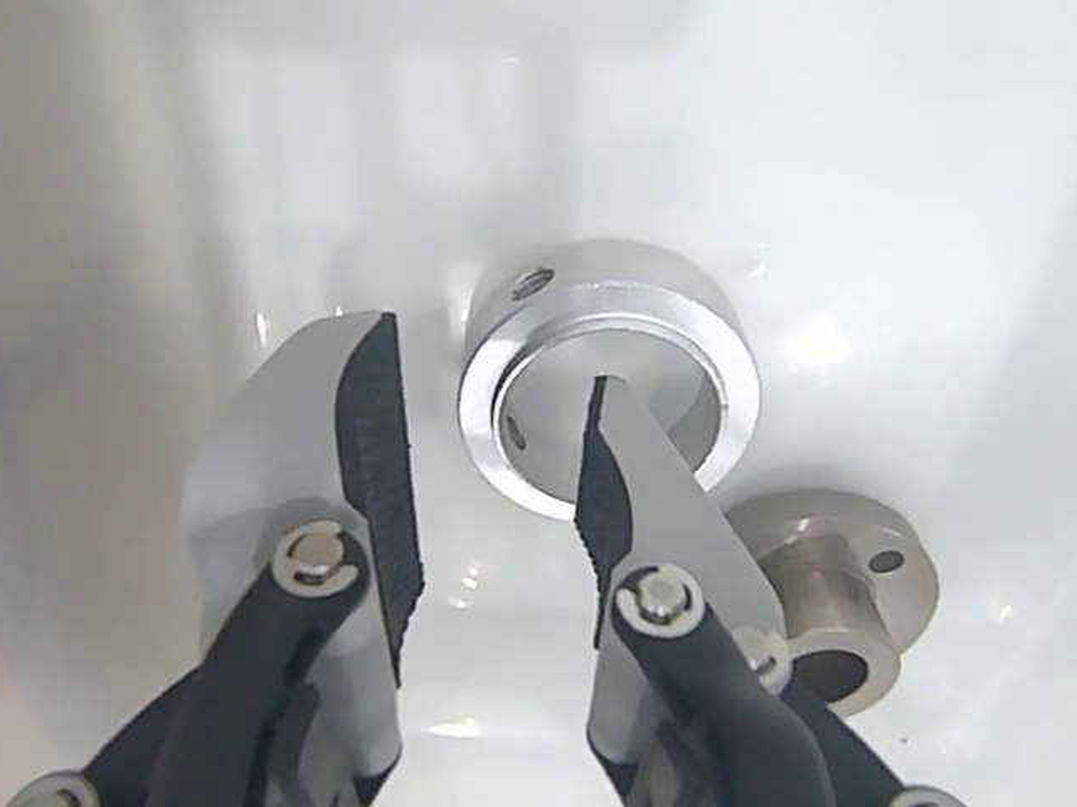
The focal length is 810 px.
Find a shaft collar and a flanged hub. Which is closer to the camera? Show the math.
Shaft collar: at (616, 286), depth ≈ 12.6 cm
Flanged hub: at (857, 579), depth ≈ 15.3 cm
Depths: 12.6 < 15.3
Closer to the camera: shaft collar
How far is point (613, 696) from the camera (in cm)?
8.7
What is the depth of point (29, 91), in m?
0.095
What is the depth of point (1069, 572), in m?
0.172
